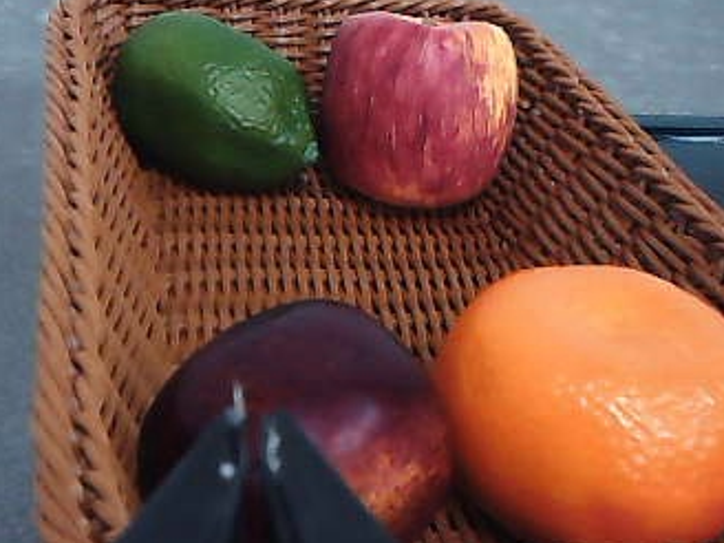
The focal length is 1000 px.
Hey, which is nearer the camera, the red-yellow apple at <422, 107> or the wide brown woven wicker basket at <82, 338>?
(1) the wide brown woven wicker basket (2) the red-yellow apple
(1) the wide brown woven wicker basket
The green lime-shaped fruit at <215, 100> — how wide is it in reality?
(1) 0.034 m (2) 0.098 m (3) 0.020 m (4) 0.058 m
(4) 0.058 m
Which is the closer of the two, the green lime-shaped fruit at <215, 100> or the large orange at <608, 405>?
(1) the green lime-shaped fruit (2) the large orange
(2) the large orange
In three-dimensional space, how far apart are the wide brown woven wicker basket at <82, 338> and the large orange at <608, 405>?
(1) 0.224 m (2) 0.114 m (3) 0.058 m
(2) 0.114 m
